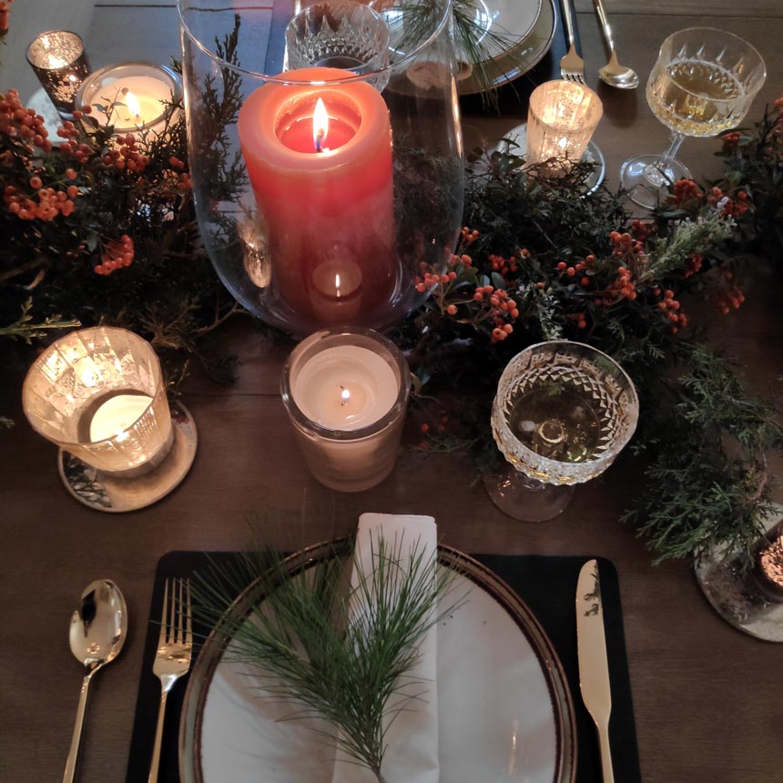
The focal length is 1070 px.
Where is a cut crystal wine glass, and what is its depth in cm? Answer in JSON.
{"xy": [557, 426], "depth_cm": 75.1}
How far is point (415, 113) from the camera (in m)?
0.711
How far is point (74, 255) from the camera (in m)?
0.753
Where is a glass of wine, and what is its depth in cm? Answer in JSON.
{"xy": [693, 100], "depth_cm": 82.4}
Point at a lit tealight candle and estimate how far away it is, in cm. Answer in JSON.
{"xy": [348, 405], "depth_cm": 73.1}
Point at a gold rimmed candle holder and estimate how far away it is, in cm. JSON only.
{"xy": [109, 418], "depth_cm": 76.3}
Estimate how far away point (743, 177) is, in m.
0.796
